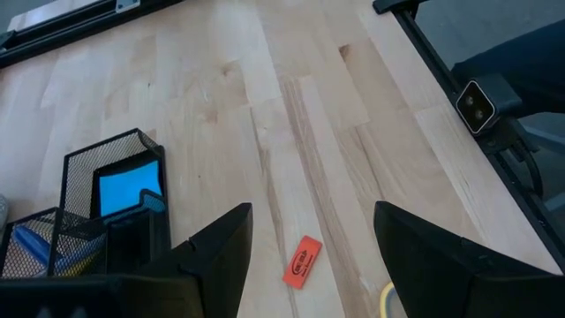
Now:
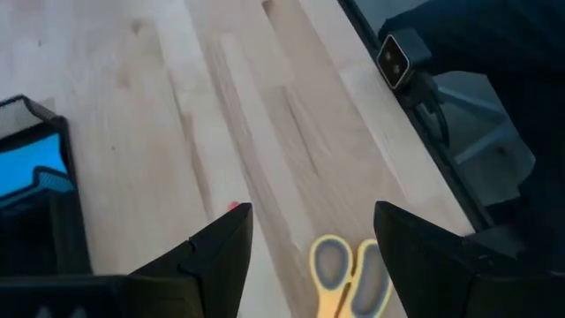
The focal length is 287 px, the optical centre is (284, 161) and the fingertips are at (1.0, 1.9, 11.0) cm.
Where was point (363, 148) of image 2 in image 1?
[439, 192]
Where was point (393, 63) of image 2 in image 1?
[475, 108]
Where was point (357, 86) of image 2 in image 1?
[433, 128]
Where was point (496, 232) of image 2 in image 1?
out of view
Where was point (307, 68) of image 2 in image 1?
[382, 110]
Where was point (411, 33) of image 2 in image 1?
[497, 78]
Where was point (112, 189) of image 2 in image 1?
[196, 213]
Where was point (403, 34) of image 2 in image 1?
[488, 79]
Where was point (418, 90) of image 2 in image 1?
[503, 136]
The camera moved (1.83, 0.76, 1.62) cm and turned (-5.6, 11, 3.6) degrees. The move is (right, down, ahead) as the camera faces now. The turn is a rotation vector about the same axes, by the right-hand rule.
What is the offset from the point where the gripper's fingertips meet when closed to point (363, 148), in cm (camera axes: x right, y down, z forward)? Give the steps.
Same point in image 1: (439, 192)
Lens distortion: small, but there's too little parallax to triangulate reliably
Depth by eye: about 29.5 cm
Right of the camera = (x - centre x) * depth / focal length = (363 - 284) * 29.5 / 287 = 8.1 cm
Down from the camera = (y - centre y) * depth / focal length = (148 - 161) * 29.5 / 287 = -1.3 cm
Offset = (right, down, depth) - fingertips = (8.1, -1.3, 29.5) - (1.0, 1.9, 11.0) = (7.1, -3.2, 18.5) cm
Between the fingers? no
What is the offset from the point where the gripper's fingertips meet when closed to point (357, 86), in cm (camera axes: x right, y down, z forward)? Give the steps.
Same point in image 1: (433, 128)
Lens distortion: small, but there's too little parallax to triangulate reliably
Depth by eye: about 32.2 cm
Right of the camera = (x - centre x) * depth / focal length = (357 - 284) * 32.2 / 287 = 8.2 cm
Down from the camera = (y - centre y) * depth / focal length = (86 - 161) * 32.2 / 287 = -8.4 cm
Offset = (right, down, depth) - fingertips = (8.2, -8.4, 32.2) - (1.0, 1.9, 11.0) = (7.2, -10.3, 21.2) cm
Between the fingers? no
